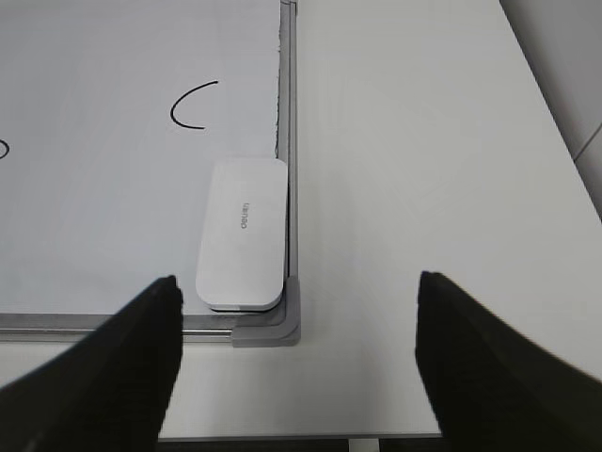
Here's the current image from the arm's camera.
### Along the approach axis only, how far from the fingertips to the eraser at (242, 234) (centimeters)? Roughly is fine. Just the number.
21

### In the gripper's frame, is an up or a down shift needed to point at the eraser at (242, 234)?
down

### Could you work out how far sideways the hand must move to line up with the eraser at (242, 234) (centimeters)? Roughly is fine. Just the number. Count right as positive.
-4

